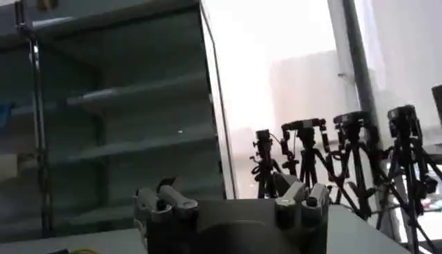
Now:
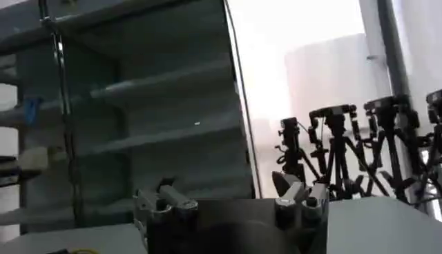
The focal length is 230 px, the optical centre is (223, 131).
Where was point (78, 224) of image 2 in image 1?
[46, 235]
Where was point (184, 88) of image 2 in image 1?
[163, 98]
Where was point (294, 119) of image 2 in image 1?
[267, 131]
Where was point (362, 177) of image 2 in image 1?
[331, 187]
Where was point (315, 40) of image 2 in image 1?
[290, 56]
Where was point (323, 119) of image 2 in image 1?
[295, 131]
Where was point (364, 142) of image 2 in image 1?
[334, 154]
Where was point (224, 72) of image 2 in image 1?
[201, 84]
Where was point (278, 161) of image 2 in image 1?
[253, 171]
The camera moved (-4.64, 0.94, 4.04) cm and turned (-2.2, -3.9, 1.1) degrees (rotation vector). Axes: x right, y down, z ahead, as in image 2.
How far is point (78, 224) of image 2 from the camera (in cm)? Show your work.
In image 1: (46, 235)
Lens distortion: small
Without the rotation = (46, 235) rotated by (2.2, 3.9, -1.1) degrees = (74, 223)
Disparity in x = 74 - 78 = -4 px, too small to triangulate
Depth by eye ≈ 121.4 cm
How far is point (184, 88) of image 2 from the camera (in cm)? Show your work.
In image 1: (163, 98)
Lens distortion: small
Without the rotation = (163, 98) rotated by (2.2, 3.9, -1.1) degrees = (178, 91)
Disparity in x = 178 - 184 = -6 px, too small to triangulate
Depth by eye ≈ 158.2 cm
